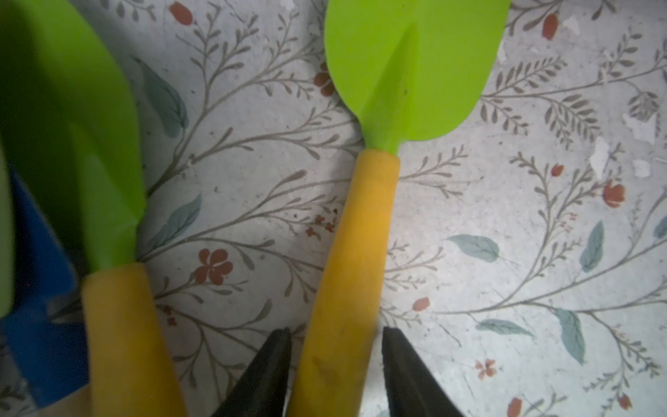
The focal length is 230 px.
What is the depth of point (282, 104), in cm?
9.5
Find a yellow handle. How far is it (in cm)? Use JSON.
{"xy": [330, 379], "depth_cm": 8.0}
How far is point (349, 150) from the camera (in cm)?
9.8
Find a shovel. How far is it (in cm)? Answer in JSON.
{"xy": [411, 52], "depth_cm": 9.1}
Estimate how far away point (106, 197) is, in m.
0.08
